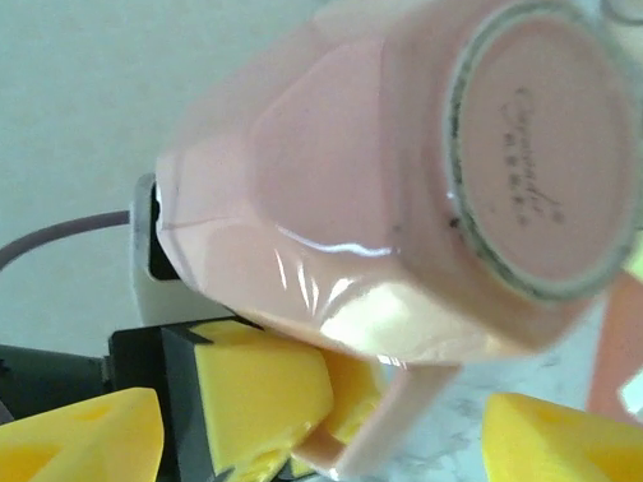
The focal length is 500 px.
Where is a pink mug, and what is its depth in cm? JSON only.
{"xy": [408, 191], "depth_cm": 6.2}
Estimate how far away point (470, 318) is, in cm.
6.6
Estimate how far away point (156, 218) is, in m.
0.195
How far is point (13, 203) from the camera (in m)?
0.618
